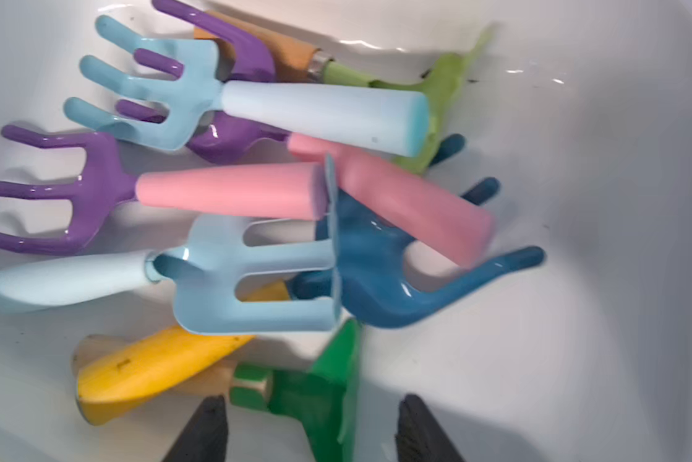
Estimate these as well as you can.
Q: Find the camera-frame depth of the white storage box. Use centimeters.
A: Somewhere near 17.2 cm.
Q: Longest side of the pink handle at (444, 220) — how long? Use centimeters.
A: Roughly 9.0 cm at its longest.
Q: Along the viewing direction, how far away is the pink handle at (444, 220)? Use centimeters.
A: Roughly 17.6 cm.
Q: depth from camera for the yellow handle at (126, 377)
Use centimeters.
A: It's roughly 18.2 cm from the lens.
